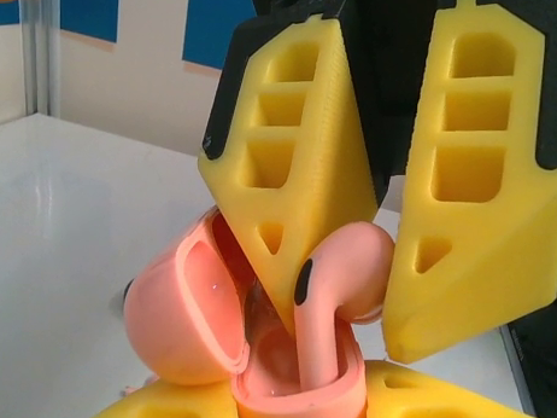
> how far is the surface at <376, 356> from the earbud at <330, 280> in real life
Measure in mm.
368 mm
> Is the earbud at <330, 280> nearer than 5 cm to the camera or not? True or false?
False
